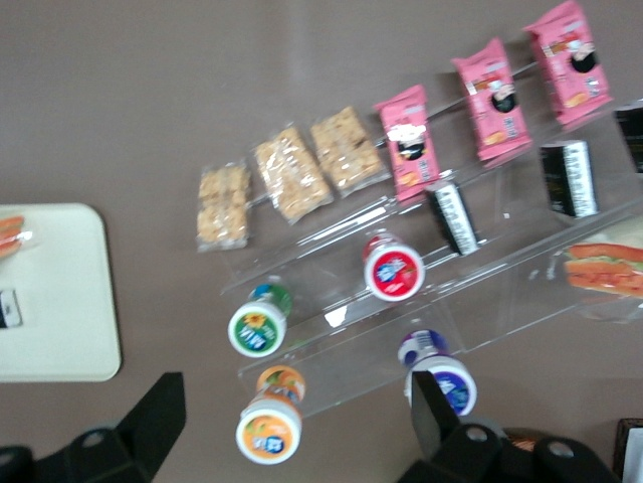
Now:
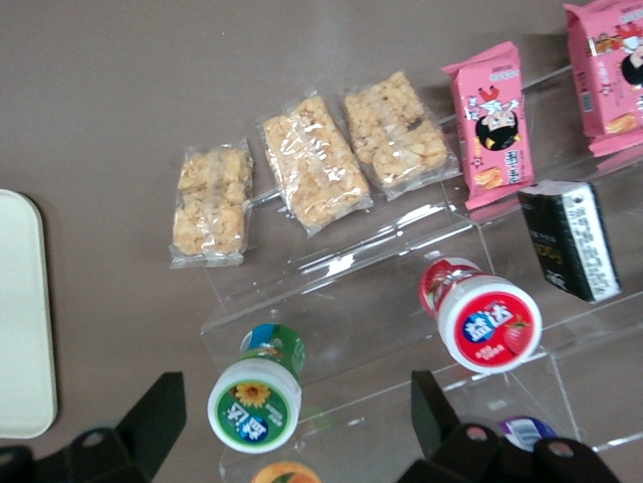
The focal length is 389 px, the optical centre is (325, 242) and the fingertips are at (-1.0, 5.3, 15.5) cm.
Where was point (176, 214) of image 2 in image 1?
[199, 215]
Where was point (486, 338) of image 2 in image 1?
[391, 279]
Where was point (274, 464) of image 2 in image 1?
[272, 367]
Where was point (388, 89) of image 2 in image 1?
[340, 119]
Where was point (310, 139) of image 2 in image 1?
[288, 157]
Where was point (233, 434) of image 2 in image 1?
[245, 344]
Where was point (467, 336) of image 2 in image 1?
[379, 278]
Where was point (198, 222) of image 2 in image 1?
[214, 220]
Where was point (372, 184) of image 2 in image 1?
[332, 186]
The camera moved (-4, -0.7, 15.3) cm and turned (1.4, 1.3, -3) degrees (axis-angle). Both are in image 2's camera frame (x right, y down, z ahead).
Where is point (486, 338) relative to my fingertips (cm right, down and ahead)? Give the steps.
Match in image 1: (391, 279)
Lens distortion: small
Corrected for the turn = (391, 279) rotated by (-1.4, -1.3, 3) degrees = (380, 292)
Shift in x = 380 − 486 = -106 px
Pixels from centre = 380 − 325 = 55 px
Depth = (focal length × move right − pixels from centre × move ahead) / shift = (389 × (-4) − 55 × 15.3) / (-106) = (-1556 − 841.5) / (-106) = -2397.5 / (-106) = 22.6 cm
Right of the camera = (x − centre x) × depth / focal length = (486 − 325) × 22.6 / 389 = 9.4 cm
Down from the camera = (y − centre y) × depth / focal length = (338 − 242) × 22.6 / 389 = 5.6 cm
From the fingertips = (right, down, depth) − fingertips = (9.4, 5.6, 22.6) − (-1.0, 5.3, 15.5) = (10.4, 0.3, 7.1) cm
Is that point where the fingertips would close? no
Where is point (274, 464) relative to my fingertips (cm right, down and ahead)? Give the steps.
Match in image 1: (272, 367)
Lens distortion: small
Corrected for the turn = (272, 367) rotated by (-1.4, -1.3, 3) degrees = (256, 375)
Shift in y = 375 − 464 = -89 px
Pixels from centre = 375 − 242 = 133 px
Depth = (focal length × move down − pixels from centre × move ahead) / shift = (389 × (-0.7) − 133 × 15.3) / (-89) = (-272.3 − 2034.9) / (-89) = -2307.2 / (-89) = 25.9 cm
Right of the camera ≈ -3.4 cm
Down from the camera ≈ 15.0 cm
From the fingertips = (right, down, depth) − fingertips = (-3.4, 15.0, 25.9) − (-1.0, 5.3, 15.5) = (-2.4, 9.7, 10.4) cm
Is that point where the fingertips would close? no
